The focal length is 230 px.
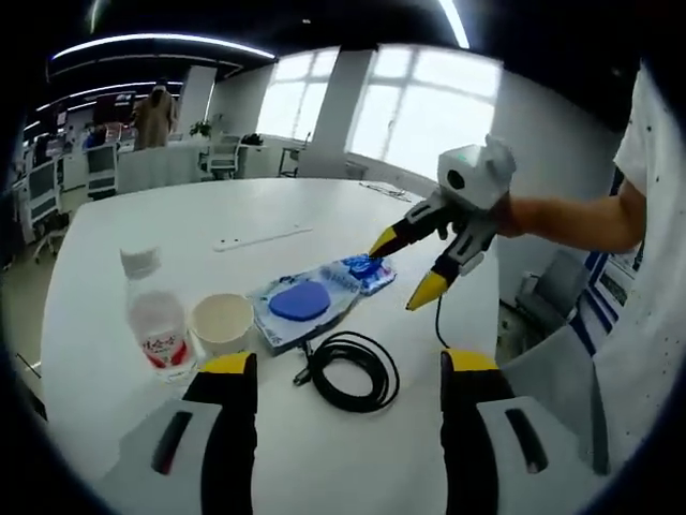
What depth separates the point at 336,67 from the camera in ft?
8.29

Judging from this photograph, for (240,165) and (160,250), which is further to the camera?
(240,165)

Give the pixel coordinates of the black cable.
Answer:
(354, 370)

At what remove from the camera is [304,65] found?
2.87 m

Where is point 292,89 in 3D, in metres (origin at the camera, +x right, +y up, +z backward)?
(-1.020, 2.963, -3.144)

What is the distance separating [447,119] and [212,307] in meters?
2.76

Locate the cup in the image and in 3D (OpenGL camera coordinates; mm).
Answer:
(222, 322), at (-130, -69, -199)

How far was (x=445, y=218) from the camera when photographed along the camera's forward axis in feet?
0.84

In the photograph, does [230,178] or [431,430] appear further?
[230,178]

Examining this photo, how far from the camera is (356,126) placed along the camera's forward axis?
2.73 metres

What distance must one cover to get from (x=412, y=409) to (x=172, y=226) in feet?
2.10

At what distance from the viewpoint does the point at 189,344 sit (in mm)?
156

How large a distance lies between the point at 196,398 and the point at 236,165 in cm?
351.1

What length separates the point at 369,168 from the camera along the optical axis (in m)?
2.75

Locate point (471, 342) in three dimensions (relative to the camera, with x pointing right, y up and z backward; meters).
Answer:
(0.241, -0.172, -0.375)

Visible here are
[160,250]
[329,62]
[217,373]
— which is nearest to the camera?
[217,373]

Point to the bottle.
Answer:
(155,317)

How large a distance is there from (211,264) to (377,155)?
2.72m

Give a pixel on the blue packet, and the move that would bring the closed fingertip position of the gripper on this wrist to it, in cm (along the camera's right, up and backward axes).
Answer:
(316,295), offset (-5.3, -1.8, -25.5)

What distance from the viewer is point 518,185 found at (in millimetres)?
1741

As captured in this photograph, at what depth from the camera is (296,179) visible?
1.23 metres

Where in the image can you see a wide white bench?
[161,225]
